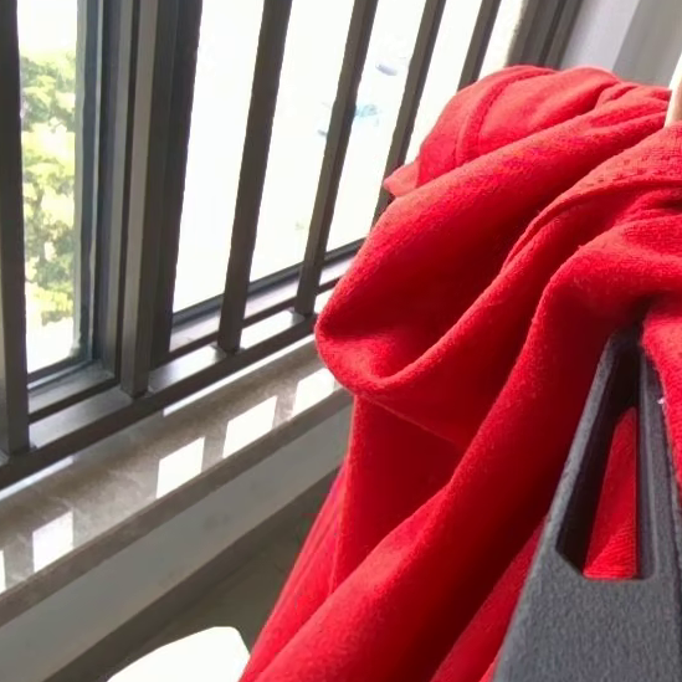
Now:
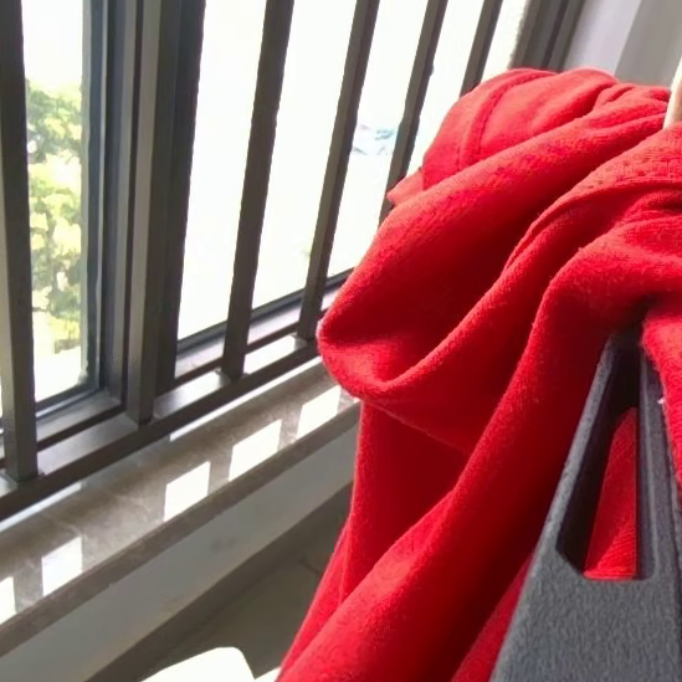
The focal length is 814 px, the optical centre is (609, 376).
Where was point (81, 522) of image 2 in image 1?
[73, 497]
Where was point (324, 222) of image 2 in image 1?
[324, 197]
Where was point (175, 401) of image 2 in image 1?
[170, 375]
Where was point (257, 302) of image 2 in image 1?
[255, 275]
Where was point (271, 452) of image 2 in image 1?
[266, 429]
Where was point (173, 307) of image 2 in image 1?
[168, 280]
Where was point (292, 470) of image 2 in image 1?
[288, 447]
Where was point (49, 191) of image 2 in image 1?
[36, 160]
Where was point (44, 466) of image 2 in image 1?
[35, 439]
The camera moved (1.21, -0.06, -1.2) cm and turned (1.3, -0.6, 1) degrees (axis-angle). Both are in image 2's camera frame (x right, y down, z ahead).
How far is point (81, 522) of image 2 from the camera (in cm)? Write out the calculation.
Same point in image 1: (73, 497)
Lens distortion: small
Without the rotation = (73, 497) rotated by (-1.3, 0.6, -1) degrees = (85, 524)
Parallax in x = 85 − 81 = 4 px, too small to triangulate
Depth by eye ≈ 82.6 cm
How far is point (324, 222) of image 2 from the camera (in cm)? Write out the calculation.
Same point in image 1: (324, 197)
Lens distortion: small
Without the rotation = (324, 197) rotated by (-1.3, 0.6, -1) degrees = (332, 222)
Parallax in x = 332 − 324 = 8 px, too small to triangulate
Depth by eye ≈ 98.0 cm
